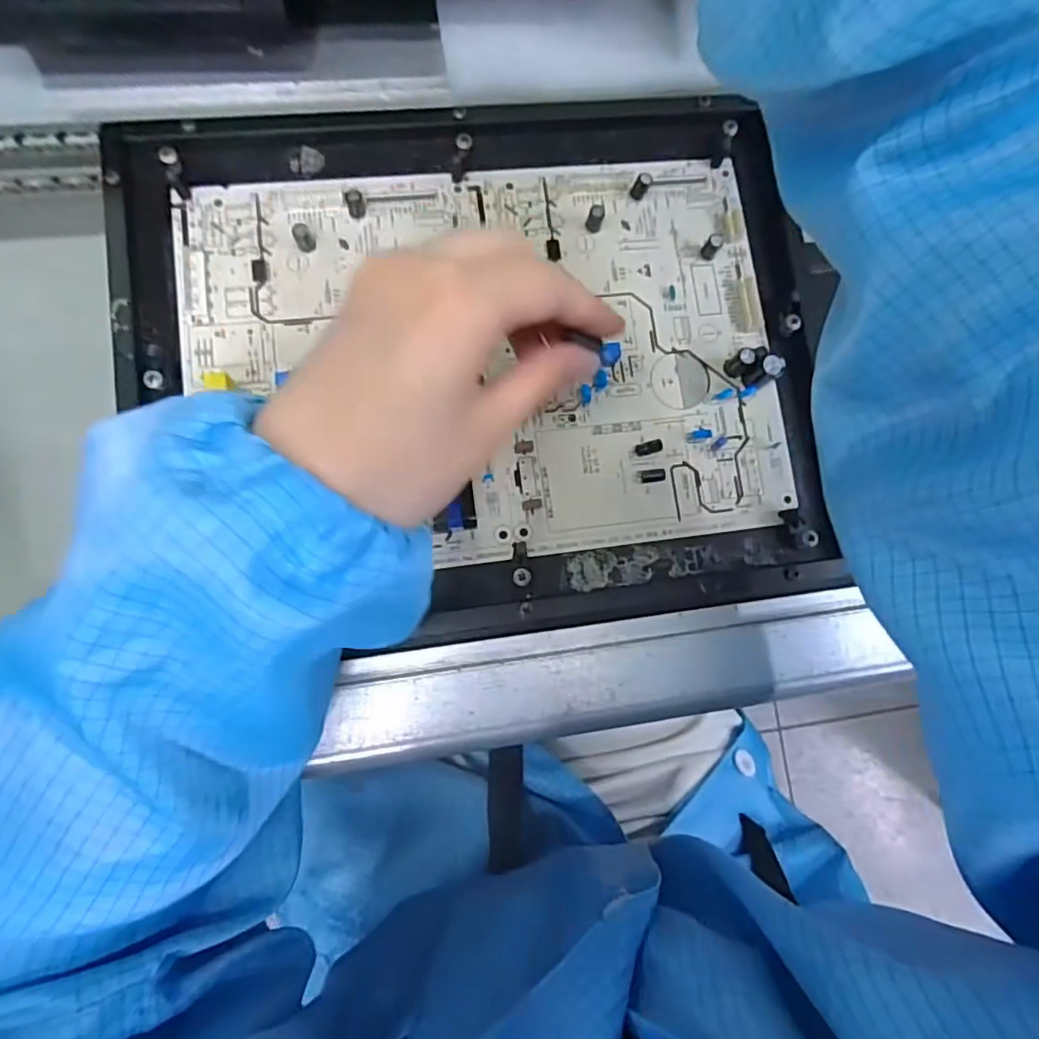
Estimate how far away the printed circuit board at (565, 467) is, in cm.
28.6
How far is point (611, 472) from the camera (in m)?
0.276
